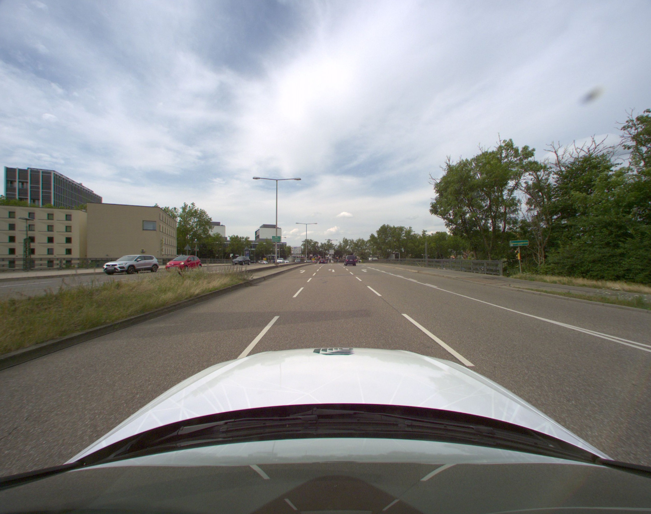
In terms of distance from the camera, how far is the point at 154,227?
197ft

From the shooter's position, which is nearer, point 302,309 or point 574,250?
point 302,309

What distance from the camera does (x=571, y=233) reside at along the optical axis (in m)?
15.0

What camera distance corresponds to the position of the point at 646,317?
693 cm

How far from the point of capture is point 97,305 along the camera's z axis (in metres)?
6.26

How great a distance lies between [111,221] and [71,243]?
16660mm

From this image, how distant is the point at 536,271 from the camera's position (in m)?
17.0

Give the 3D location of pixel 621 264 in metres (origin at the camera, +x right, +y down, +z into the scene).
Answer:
(14.02, 0.42, 11.70)

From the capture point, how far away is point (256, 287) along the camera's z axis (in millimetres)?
12916

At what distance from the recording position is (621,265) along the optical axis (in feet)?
39.0

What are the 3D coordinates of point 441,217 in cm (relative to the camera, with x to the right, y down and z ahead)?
(988, -333, 2157)

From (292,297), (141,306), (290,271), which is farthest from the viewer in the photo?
(290,271)

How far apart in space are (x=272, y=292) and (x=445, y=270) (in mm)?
17850

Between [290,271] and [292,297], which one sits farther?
[290,271]

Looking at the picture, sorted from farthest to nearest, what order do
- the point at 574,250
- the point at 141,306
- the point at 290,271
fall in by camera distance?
the point at 290,271 > the point at 574,250 > the point at 141,306

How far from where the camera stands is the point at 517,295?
402 inches

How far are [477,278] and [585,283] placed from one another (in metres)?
4.77

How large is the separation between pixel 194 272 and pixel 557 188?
23.0 meters

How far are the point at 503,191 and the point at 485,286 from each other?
11.0 metres

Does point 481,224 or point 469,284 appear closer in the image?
point 469,284

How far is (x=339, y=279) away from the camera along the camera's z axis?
53.5 ft

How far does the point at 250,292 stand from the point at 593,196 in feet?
60.8

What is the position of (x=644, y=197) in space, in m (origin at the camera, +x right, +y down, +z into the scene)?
(15.39, -2.81, 11.91)
